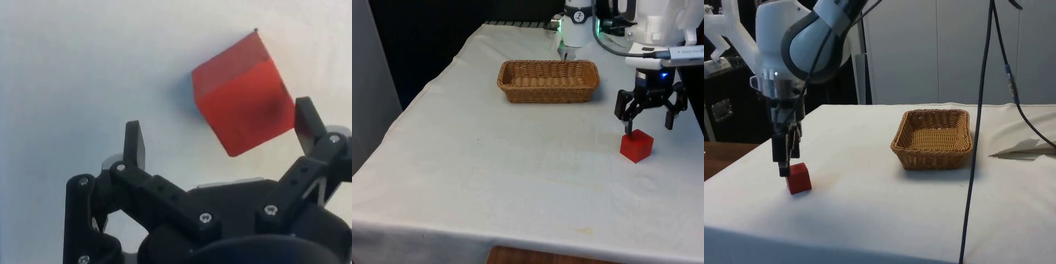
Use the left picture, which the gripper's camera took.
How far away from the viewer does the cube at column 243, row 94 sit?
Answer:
25.2 centimetres.
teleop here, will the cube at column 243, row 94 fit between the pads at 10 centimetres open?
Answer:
Yes.
